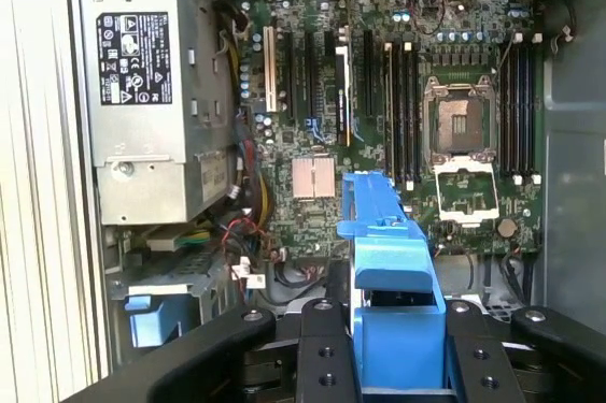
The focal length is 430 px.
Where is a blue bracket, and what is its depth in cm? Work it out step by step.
Location: (398, 339)
Edge pixels: (355, 286), (434, 275)
Apparent size = sqrt((434 - 355)^2 + (286 - 275)^2) = 80 px
Real size ≈ 2.0 cm
Depth = focal length * real size / apparent size = 430 * 2.0 / 80 = 10.8 cm
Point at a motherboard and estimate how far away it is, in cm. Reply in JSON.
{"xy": [410, 81], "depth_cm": 45.2}
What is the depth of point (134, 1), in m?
0.296
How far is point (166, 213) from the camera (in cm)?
31.0
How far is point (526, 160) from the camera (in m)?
0.465
